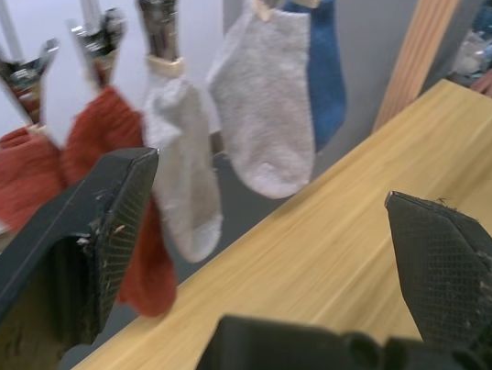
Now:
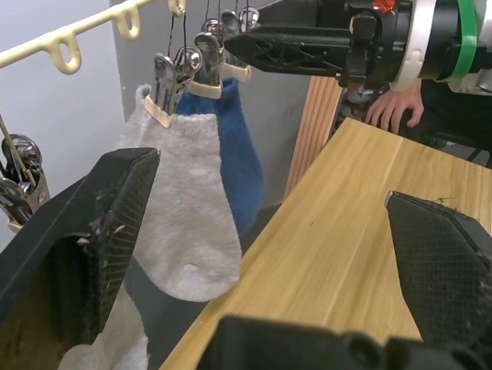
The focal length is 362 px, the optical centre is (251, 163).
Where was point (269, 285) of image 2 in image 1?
[336, 206]
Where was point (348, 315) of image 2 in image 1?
hidden
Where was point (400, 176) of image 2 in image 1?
out of view
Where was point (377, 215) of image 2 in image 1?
[456, 166]
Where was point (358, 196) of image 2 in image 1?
[440, 148]
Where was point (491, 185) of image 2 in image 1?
out of view
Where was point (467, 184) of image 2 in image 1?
out of view
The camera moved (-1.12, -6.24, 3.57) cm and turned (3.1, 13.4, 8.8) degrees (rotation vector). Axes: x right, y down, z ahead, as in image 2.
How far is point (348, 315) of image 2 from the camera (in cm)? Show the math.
Match in image 1: hidden, so can't triangulate
Depth: about 32.6 cm
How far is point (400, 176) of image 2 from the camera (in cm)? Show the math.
Match in image 1: out of view, so can't triangulate
Depth: about 47.6 cm
